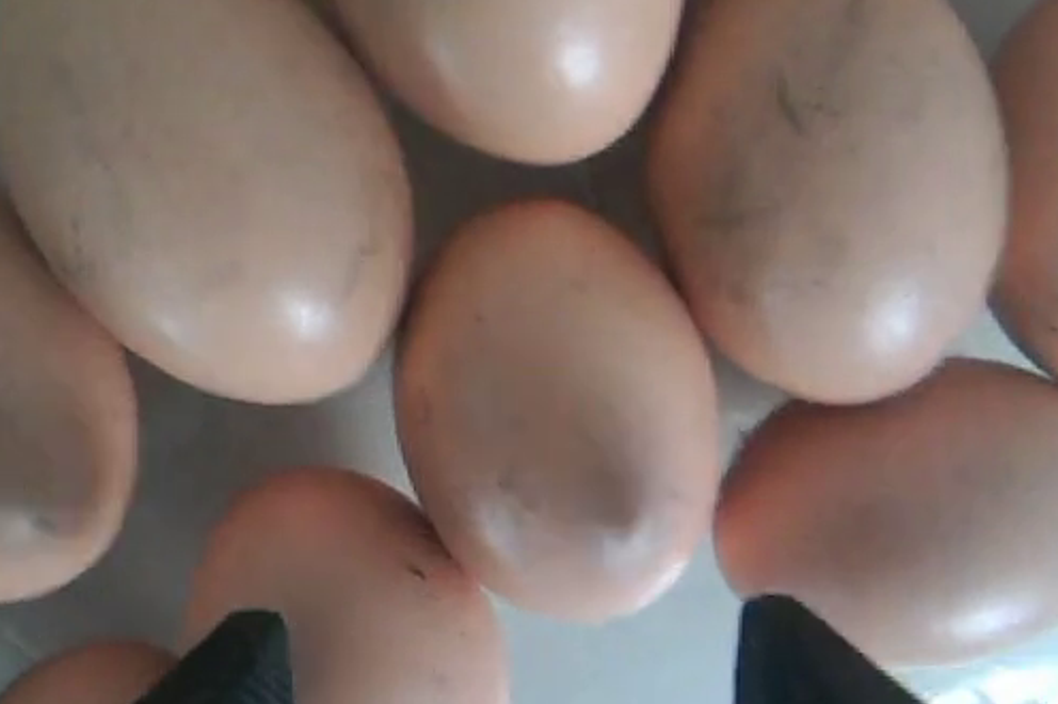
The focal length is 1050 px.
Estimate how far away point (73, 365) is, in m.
0.122
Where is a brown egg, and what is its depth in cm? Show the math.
Location: (830, 173)
Opposite edges: (666, 105), (1001, 233)
Apparent size = √((1001 − 666)² + (233 − 105)²) = 359 px
True size ≈ 4.2 cm
Depth = focal length × true size ÷ apparent size = 1050 × 4.2 ÷ 359 = 12.3 cm
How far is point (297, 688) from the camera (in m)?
0.131
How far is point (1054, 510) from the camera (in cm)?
13.9
